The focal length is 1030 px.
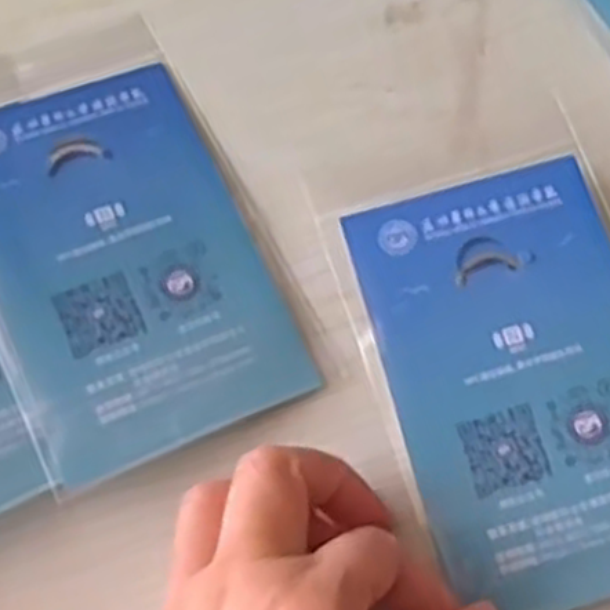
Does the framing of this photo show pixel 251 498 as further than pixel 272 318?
No

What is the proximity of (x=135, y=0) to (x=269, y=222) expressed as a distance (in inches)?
4.32

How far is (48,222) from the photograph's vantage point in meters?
0.343

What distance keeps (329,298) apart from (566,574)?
11.1 centimetres

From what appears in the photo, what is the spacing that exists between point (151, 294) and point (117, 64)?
0.096m

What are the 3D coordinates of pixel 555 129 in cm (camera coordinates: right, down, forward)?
(8.4, -5.9, 33.9)

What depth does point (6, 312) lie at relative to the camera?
328 millimetres

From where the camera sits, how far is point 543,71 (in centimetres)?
35.0

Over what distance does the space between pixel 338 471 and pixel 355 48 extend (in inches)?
6.22

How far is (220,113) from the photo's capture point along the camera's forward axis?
36.4cm

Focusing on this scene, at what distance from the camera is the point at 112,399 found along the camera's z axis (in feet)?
1.040

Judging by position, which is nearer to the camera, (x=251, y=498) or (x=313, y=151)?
(x=251, y=498)

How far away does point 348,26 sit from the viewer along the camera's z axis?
14.74 inches

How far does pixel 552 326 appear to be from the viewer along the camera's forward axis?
31.3 cm

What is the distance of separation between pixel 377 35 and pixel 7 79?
5.17 inches

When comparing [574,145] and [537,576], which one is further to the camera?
[574,145]

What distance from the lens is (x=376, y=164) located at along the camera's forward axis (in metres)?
0.346

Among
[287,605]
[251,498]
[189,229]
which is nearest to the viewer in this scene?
[287,605]

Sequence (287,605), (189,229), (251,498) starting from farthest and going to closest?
(189,229), (251,498), (287,605)

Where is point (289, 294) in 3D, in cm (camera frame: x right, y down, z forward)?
(-0.5, -0.3, 33.5)

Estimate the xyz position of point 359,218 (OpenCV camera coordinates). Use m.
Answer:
(0.018, -0.028, 0.334)

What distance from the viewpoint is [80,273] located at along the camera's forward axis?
1.095 feet

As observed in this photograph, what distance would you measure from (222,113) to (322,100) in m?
0.035
